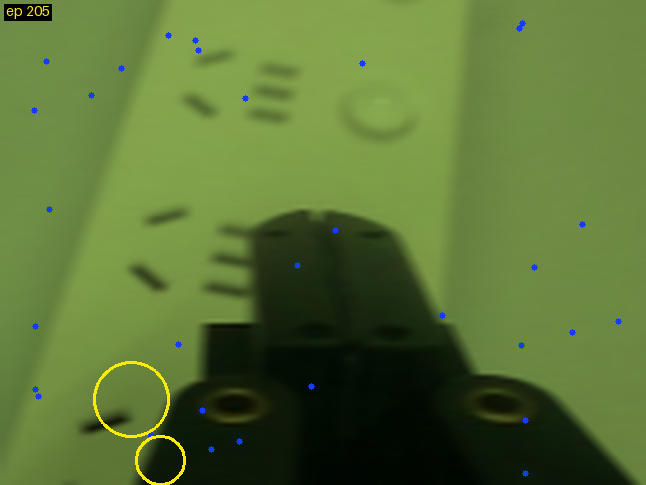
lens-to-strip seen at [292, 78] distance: 0.180 m
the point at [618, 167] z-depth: 0.217 m
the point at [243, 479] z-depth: 0.065 m
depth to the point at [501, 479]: 0.067 m
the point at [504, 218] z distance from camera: 0.204 m
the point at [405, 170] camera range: 0.169 m
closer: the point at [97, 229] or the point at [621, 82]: the point at [97, 229]
